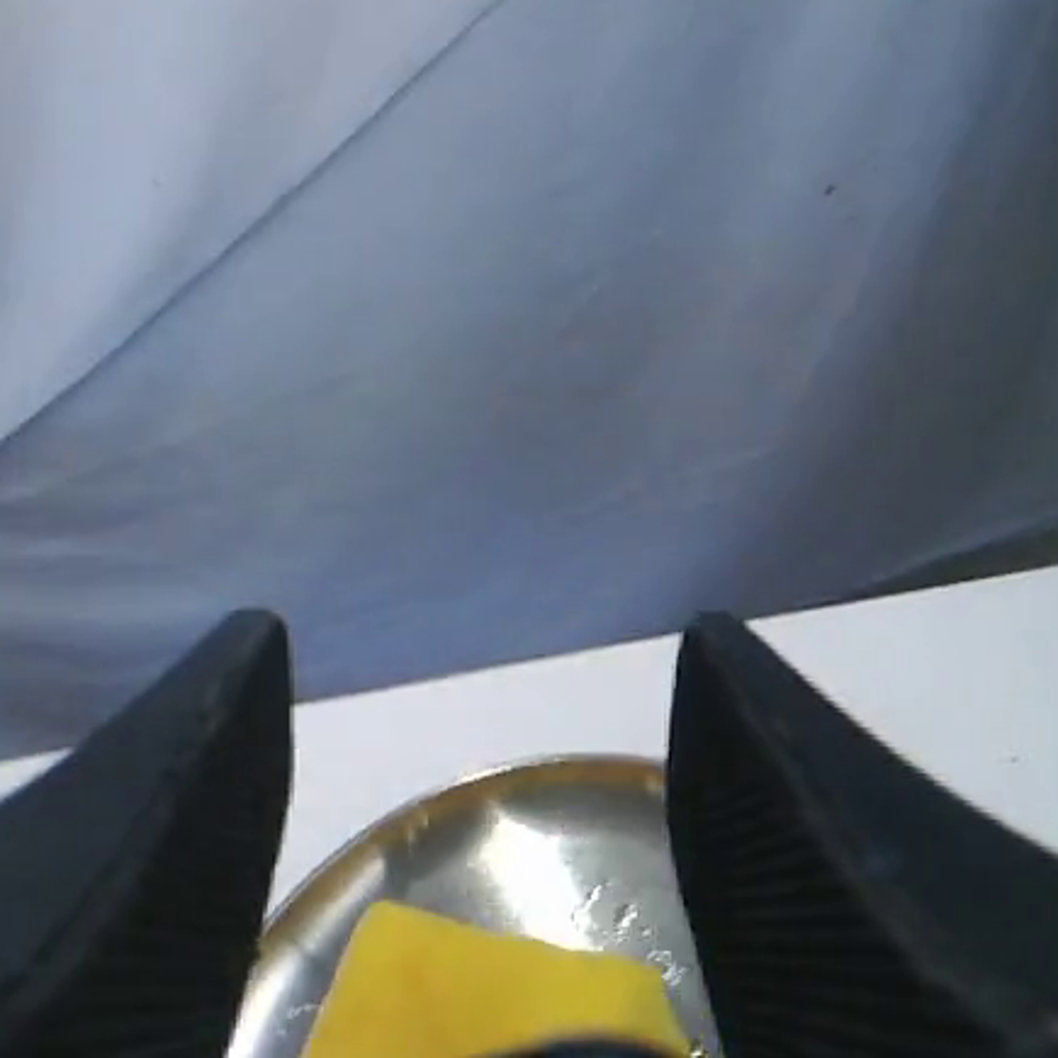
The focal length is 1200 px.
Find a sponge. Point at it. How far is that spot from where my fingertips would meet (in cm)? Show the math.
Where the fingertips would meet: at (479, 762), depth ≈ 12.0 cm
Sponge: at (492, 981), depth ≈ 36.2 cm
Ahead = object depth - fingertip depth = 36.2 - 12.0 = 24.2 cm
Right of the fingertips ≈ 0.7 cm
Down from the fingertips ≈ 13.3 cm
Total distance = √(ahead² + right² + down²) = √(24.2² + 0.7² + 13.3²) = 27.6 cm
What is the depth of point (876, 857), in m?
0.073
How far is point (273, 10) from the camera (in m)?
0.879
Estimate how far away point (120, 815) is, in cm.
7.7
